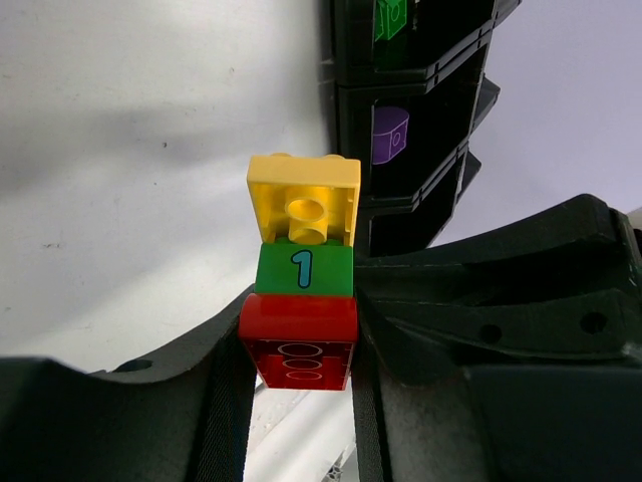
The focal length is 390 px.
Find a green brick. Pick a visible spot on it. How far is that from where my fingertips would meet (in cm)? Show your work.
Where the fingertips would meet: pixel (304, 290), depth ~ 14.9 cm
Green brick: pixel (293, 268), depth ~ 12.5 cm
Forward = object depth - fingertip depth = 12.5 - 14.9 = -2.4 cm
Right of the fingertips ~ -0.2 cm
Down from the fingertips ~ -1.0 cm
Total distance = sqrt(forward**2 + right**2 + down**2) = sqrt((-2.4)**2 + (-0.2)**2 + (-1.0)**2) = 2.6 cm
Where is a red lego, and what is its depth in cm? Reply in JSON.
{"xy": [299, 338], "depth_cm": 10.9}
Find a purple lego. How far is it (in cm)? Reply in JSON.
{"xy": [391, 119], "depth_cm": 37.5}
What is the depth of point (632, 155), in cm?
59.7
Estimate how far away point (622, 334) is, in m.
0.116
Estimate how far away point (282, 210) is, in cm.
12.2
